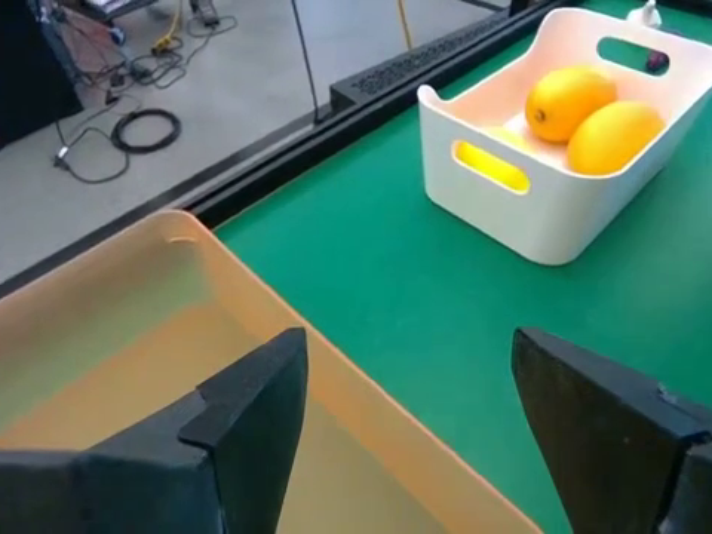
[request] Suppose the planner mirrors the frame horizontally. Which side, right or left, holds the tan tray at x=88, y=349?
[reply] right
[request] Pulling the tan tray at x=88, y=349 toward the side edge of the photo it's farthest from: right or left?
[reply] right
